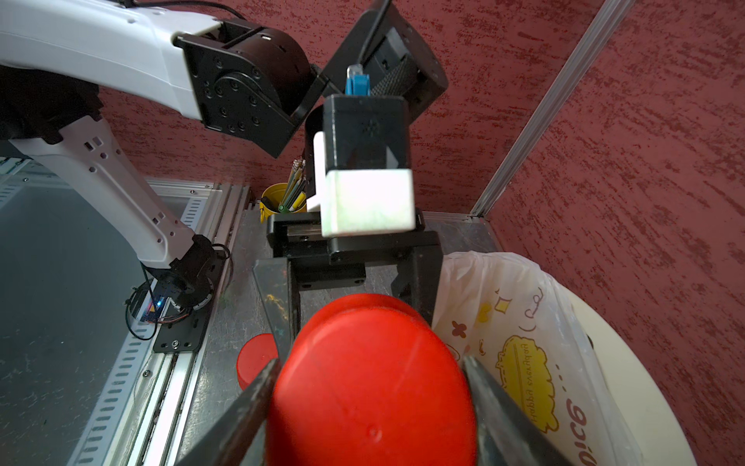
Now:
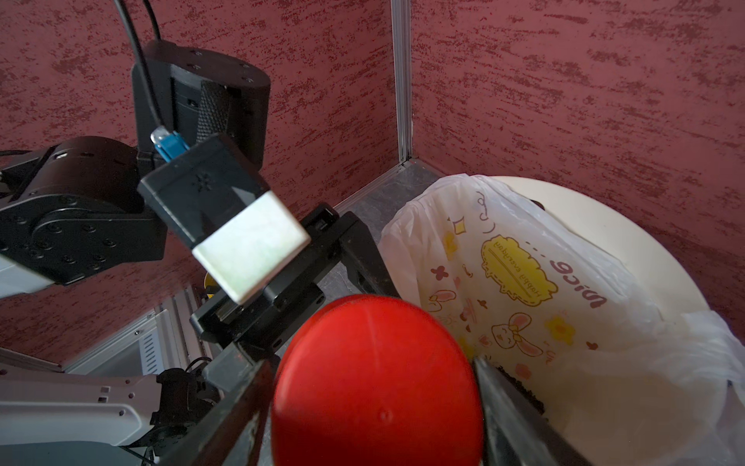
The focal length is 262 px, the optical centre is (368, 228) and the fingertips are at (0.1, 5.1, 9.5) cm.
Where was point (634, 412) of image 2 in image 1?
out of view
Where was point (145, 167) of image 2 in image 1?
[319, 86]
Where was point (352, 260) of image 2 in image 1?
[411, 272]
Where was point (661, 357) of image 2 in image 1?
out of view
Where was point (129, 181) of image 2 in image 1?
[295, 86]
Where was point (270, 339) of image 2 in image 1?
[304, 278]
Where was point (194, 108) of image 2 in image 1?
[383, 68]
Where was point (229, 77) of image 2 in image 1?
[424, 64]
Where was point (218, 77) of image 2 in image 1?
[418, 59]
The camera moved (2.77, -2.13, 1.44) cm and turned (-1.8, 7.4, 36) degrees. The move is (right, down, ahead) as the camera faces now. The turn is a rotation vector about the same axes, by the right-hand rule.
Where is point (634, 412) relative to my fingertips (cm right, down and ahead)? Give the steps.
Same point in image 1: out of view, so can't triangulate
Depth ≈ 21.5 cm
Right of the camera ≈ 22.0 cm
Down from the camera ≈ 14.2 cm
From the fingertips = (right, down, depth) - fingertips = (22.0, 14.2, 21.5) - (0.1, 5.1, 9.5) = (21.9, 9.1, 12.0) cm
Is that point where the fingertips would close? no
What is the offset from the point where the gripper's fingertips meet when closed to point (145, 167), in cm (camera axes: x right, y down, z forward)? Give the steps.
Same point in image 1: (319, 86)
Lens distortion: small, but non-square pixels can throw off triangulation
Depth ≈ 16.4 cm
Right of the camera ≈ -14.0 cm
Down from the camera ≈ -3.5 cm
From the fingertips = (right, down, depth) - fingertips = (-14.0, -3.5, 16.4) - (0.1, 5.1, 9.5) = (-14.1, -8.6, 6.9) cm
Is that point where the fingertips would close? no
